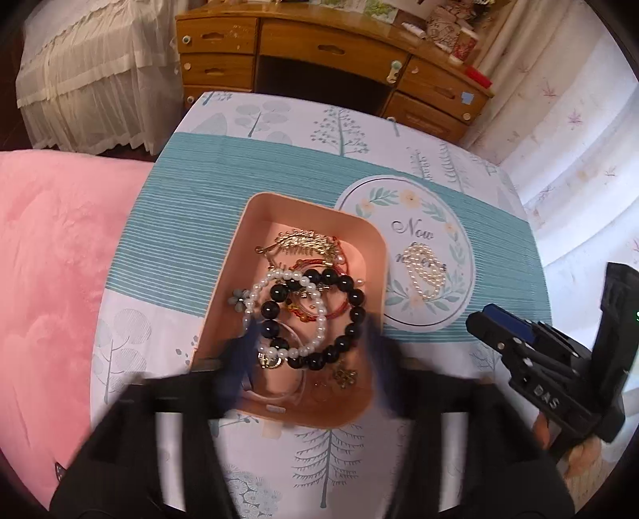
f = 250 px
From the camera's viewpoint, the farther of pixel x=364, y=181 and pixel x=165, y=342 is pixel x=364, y=181.
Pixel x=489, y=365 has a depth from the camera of 0.225 metres.
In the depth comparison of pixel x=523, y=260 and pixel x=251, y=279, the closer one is pixel x=251, y=279.
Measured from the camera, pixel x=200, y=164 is 0.268 metres away.
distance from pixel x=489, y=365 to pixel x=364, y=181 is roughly 0.291 metres
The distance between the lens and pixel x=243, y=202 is 0.255 metres.
